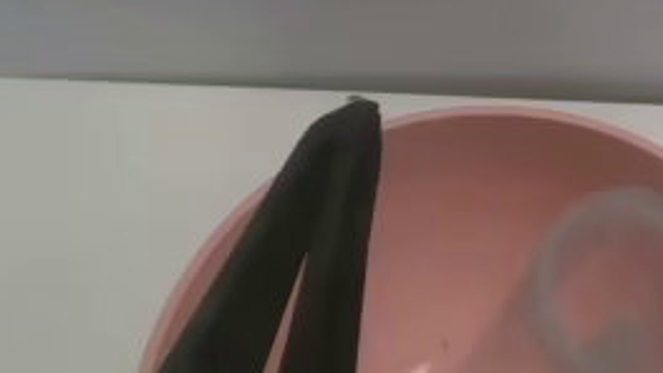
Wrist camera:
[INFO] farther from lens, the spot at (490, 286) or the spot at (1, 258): the spot at (1, 258)
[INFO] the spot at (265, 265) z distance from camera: 4 inches
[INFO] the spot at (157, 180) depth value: 12 inches
